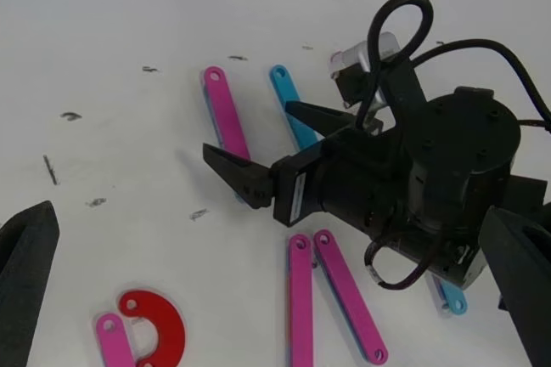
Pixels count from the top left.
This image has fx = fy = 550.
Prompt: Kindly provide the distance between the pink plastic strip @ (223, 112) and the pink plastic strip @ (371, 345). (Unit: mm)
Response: 244

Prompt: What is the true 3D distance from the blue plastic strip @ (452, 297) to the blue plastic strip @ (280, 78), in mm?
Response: 271

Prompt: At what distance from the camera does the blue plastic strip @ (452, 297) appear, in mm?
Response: 532

